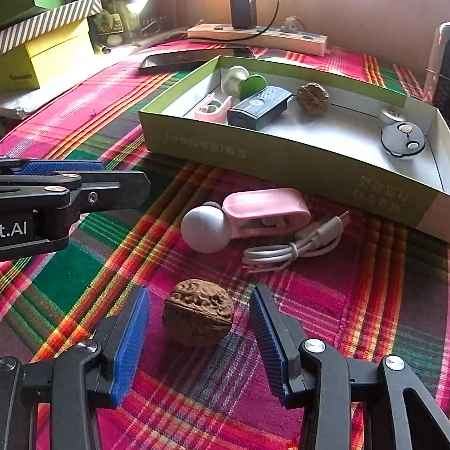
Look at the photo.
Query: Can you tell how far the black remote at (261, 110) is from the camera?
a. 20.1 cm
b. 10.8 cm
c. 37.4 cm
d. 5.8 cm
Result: a
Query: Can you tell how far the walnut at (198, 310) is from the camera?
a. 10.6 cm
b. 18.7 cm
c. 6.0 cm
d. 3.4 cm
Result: a
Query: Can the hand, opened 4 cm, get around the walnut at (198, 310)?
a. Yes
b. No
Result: a
